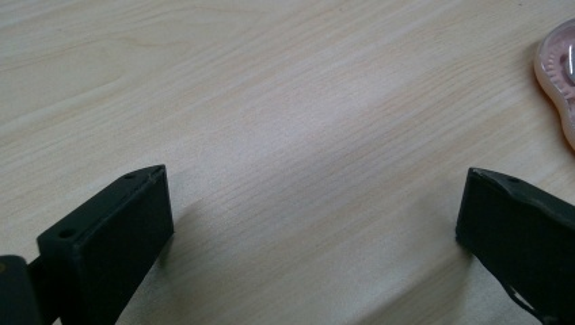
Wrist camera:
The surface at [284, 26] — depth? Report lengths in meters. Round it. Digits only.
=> 0.14
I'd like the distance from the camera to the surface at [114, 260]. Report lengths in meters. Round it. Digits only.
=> 0.06
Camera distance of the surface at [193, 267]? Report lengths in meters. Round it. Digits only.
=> 0.09
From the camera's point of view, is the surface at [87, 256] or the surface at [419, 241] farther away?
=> surface at [419, 241]
